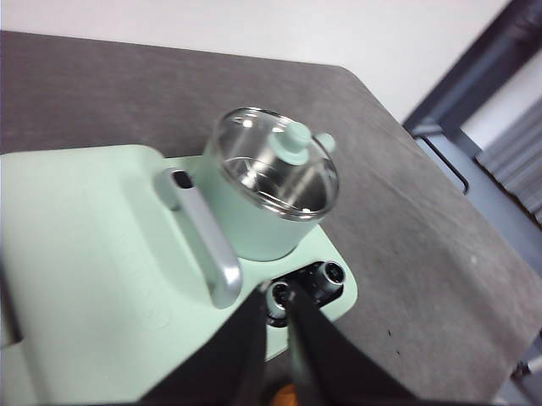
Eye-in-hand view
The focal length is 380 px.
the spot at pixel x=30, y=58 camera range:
53.9 cm.
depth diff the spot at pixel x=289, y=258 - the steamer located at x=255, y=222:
7.5 cm.
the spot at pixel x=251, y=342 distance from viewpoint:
8.7 cm.
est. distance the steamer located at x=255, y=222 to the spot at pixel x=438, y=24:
110.0 cm.
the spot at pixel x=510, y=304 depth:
72.1 cm.
